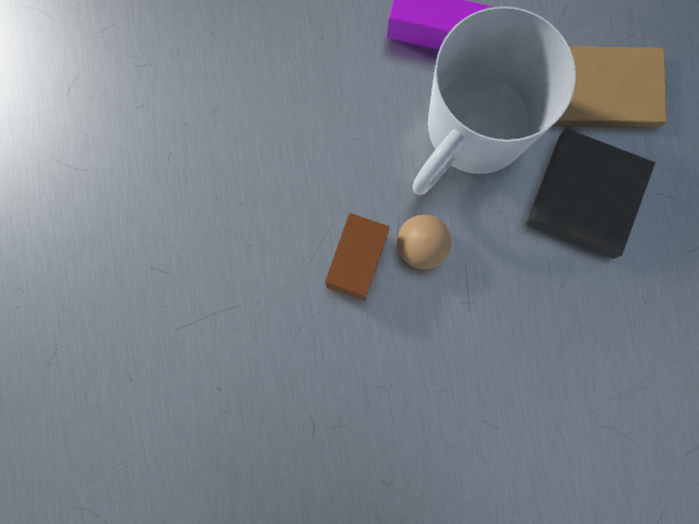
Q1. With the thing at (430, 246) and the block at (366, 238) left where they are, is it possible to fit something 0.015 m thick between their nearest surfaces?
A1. No.

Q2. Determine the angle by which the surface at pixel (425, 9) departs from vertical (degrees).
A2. 90°.

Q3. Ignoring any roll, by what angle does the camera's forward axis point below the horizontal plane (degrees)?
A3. 82°.

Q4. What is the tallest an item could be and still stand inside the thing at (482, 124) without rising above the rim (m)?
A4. 0.106 m.

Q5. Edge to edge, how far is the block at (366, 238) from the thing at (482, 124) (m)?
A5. 0.029 m.

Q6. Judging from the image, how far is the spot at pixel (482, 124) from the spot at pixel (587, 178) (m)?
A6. 0.089 m.

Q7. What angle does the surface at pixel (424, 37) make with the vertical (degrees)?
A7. 0°.

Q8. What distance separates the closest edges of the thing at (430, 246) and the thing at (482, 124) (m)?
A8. 0.016 m.

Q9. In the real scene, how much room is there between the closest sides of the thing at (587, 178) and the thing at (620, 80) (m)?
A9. 0.008 m.

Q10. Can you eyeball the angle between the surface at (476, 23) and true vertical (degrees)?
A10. 3°.

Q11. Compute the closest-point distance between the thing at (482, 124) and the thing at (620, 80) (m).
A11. 0.016 m.

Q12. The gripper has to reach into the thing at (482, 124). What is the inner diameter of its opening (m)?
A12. 0.087 m.

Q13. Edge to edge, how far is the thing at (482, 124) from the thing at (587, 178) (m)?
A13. 0.020 m.

